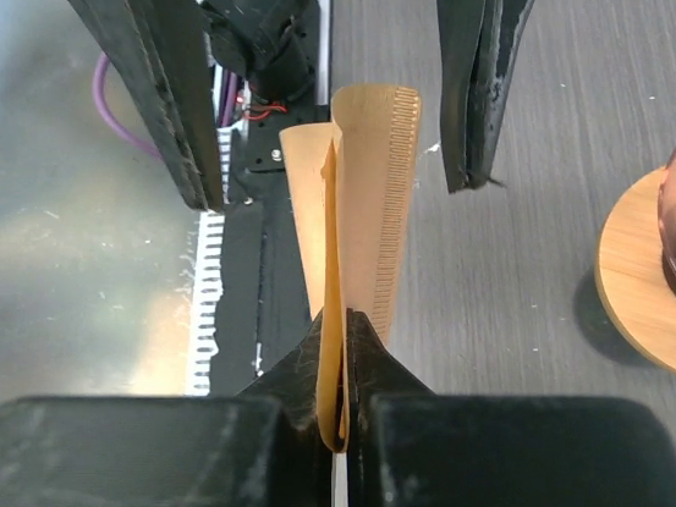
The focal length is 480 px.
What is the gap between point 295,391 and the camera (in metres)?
0.082

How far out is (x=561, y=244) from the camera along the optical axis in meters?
0.386

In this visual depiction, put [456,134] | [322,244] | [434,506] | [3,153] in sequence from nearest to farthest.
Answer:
[434,506]
[456,134]
[322,244]
[3,153]

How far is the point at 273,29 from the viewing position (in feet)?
1.242

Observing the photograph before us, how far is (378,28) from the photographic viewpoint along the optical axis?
48.9cm

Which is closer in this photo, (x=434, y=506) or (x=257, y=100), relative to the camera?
(x=434, y=506)

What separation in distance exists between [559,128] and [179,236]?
368mm

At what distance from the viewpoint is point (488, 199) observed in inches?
16.20

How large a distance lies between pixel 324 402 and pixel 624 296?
0.214 m

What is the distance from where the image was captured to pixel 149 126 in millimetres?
113

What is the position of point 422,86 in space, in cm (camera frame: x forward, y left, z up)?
(45.8, -8.1, 16.0)

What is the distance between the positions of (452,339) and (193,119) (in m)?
0.313

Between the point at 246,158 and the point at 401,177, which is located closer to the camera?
the point at 401,177

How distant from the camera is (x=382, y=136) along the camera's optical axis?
0.137 metres

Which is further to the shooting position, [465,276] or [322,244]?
[465,276]

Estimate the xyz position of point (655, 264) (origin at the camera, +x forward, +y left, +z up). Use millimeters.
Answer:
(235, -161, -6)

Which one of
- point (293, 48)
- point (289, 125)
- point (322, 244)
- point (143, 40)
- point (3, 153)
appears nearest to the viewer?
point (143, 40)

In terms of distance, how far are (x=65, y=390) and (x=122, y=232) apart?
0.534ft

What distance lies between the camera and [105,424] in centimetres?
3.4

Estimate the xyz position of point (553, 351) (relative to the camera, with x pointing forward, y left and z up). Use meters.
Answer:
(0.366, -0.168, -0.076)

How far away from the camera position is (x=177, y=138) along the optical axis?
0.115m

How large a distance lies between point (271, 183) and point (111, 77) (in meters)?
0.259

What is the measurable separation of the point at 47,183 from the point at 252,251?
10.70 inches
